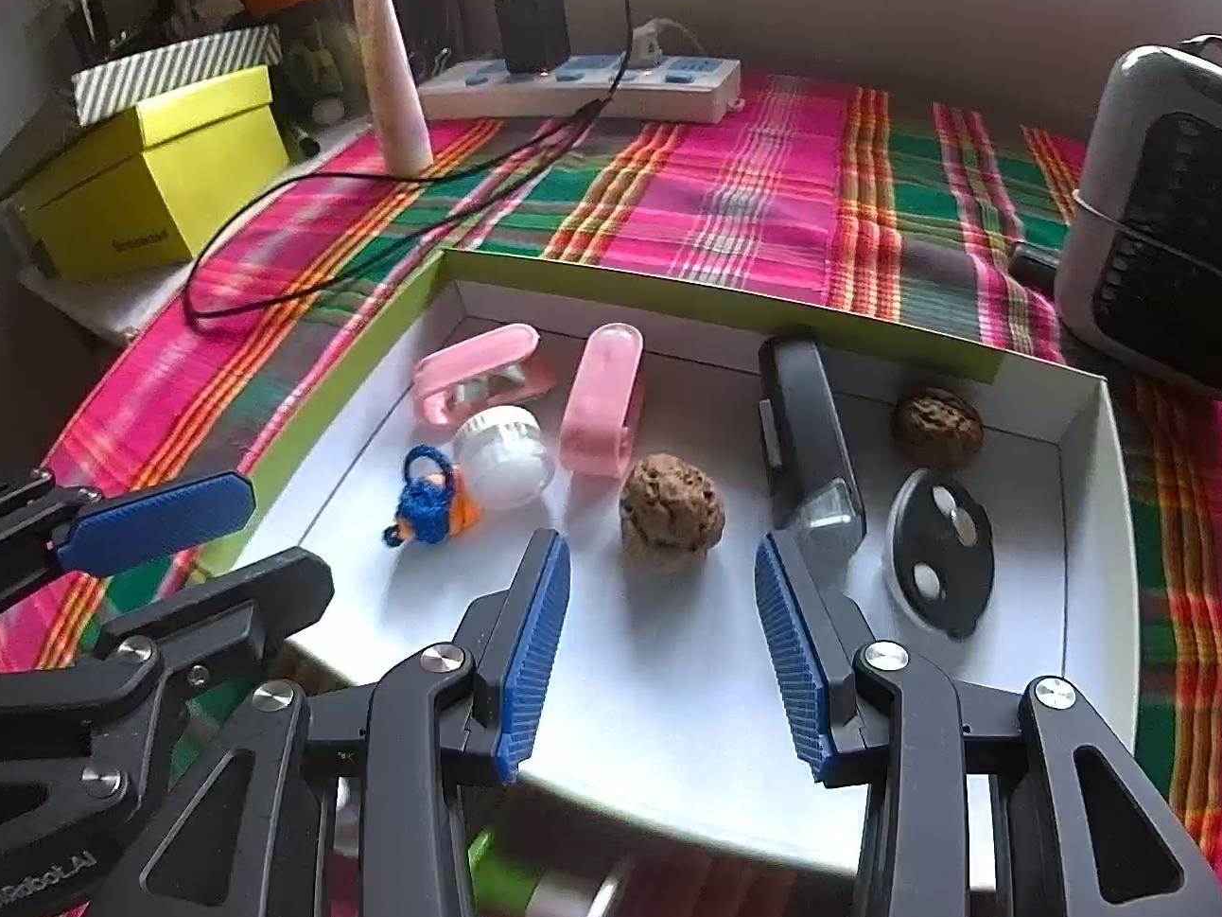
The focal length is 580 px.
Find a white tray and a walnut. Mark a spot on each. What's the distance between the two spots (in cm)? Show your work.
White tray: at (663, 728), depth ≈ 12.8 cm
Walnut: at (669, 502), depth ≈ 13.9 cm
Difference across the image ≈ 5.7 cm
Depth difference = 13.9 - 12.8 = 1.1 cm
Straight-line distance = √(difference across the image² + depth difference²) = √(5.7² + 1.1²) = 5.8 cm
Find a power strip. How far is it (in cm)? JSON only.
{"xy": [685, 87], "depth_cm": 33.9}
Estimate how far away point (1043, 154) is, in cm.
33.0
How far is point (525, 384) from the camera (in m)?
0.193
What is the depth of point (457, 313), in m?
0.226
